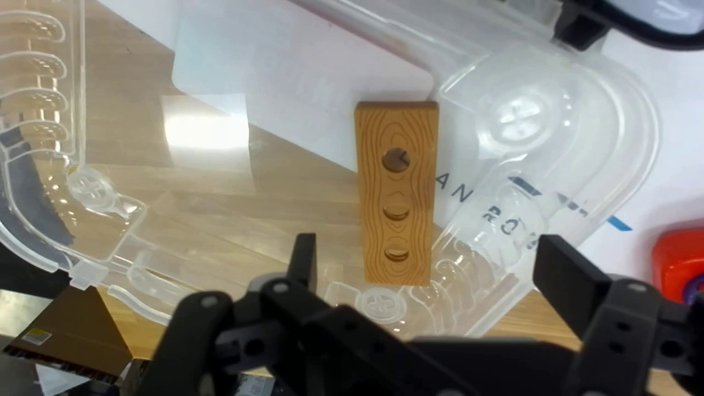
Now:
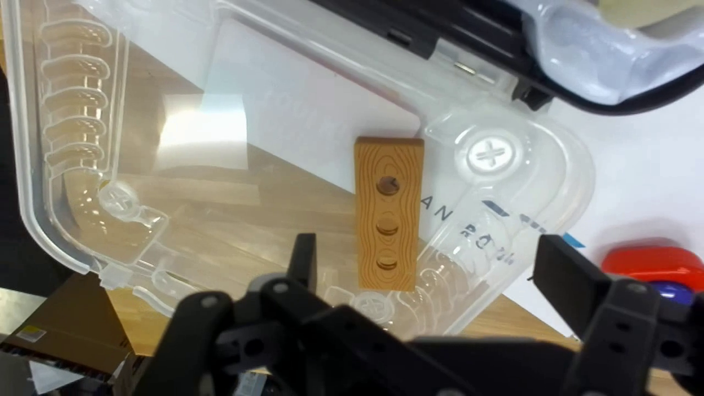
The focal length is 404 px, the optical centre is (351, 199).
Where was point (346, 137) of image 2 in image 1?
[345, 103]
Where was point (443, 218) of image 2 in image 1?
[462, 199]
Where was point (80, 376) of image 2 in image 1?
[86, 379]
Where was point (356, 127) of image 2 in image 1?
[356, 91]
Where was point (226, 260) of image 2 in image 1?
[214, 254]
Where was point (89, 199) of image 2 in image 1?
[55, 186]
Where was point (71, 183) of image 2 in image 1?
[33, 169]
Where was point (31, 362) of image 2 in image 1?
[37, 365]
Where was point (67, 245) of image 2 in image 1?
[30, 238]
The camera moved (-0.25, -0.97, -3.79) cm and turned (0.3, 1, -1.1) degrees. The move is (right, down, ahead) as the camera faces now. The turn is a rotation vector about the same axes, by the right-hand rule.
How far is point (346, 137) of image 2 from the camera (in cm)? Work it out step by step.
In image 1: (345, 103)
Lens distortion: small
With the camera's turn undone = (345, 103) rotated by (-0.3, -1, 1.1) degrees = (340, 105)
Parallax in y = 105 - 137 = -32 px
Pixels from centre = 105 - 199 = -94 px
Depth = (focal length * move down - pixels from centre * move ahead) / parallax = (404 * (-0.97) - (-94) * (-3.79)) / (-32) = (-391.88 - 356.26) / (-32) = -748.14 / (-32) = 23.4 cm
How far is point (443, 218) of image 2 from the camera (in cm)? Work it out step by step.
In image 1: (462, 199)
Lens distortion: small
With the camera's turn undone = (462, 199) rotated by (-0.3, -1, 1.1) degrees = (454, 203)
Parallax in y = 203 - 218 = -15 px
Pixels from centre = 203 - 199 = 4 px
Depth = (focal length * move down - pixels from centre * move ahead) / parallax = (404 * (-0.97) - 4 * (-3.79)) / (-15) = (-391.88 - (-15.16)) / (-15) = -376.72 / (-15) = 25.1 cm
